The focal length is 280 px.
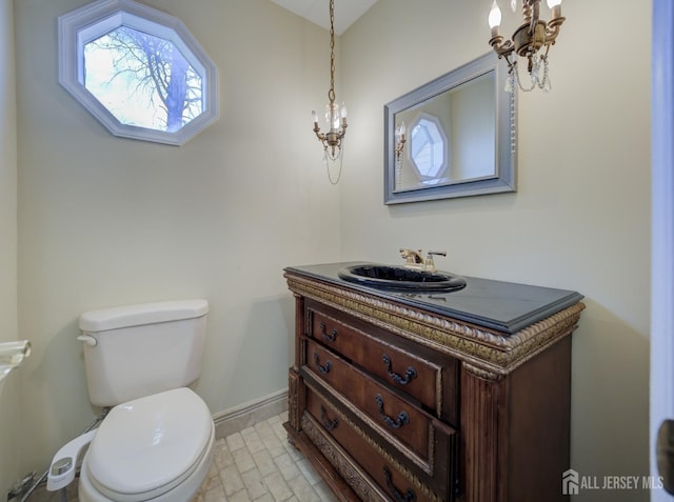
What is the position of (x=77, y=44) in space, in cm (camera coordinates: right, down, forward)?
(-122, -97, 130)

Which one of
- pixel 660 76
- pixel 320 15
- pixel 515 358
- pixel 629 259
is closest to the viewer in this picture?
pixel 660 76

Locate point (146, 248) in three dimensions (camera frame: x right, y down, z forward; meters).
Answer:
(-1.01, -0.01, 1.48)

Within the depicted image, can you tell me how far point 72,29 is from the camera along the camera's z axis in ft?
4.23

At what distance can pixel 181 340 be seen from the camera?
1413mm

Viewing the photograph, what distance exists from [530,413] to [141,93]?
88.4 inches

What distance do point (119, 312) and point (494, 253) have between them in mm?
1750

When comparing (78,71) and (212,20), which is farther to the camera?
(212,20)

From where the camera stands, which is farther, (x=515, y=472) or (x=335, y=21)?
(x=335, y=21)

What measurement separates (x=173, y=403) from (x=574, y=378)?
163cm

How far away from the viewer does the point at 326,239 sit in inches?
83.6

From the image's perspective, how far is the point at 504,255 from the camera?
1209 mm

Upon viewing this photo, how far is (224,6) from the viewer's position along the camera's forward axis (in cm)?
167

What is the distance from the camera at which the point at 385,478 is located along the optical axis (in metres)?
1.03

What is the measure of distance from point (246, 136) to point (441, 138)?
45.8 inches

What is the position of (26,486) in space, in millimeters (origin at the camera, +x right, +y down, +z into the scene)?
(-1370, 1042, 1230)

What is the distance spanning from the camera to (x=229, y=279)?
1.73 metres

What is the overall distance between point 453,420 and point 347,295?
21.0 inches

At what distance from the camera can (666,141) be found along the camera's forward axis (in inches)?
12.1

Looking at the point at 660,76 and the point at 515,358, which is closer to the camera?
the point at 660,76

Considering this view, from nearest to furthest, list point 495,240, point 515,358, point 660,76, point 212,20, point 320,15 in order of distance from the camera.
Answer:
point 660,76, point 515,358, point 495,240, point 212,20, point 320,15

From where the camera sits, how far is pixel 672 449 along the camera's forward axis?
303 mm

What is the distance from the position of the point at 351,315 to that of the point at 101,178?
1.38m
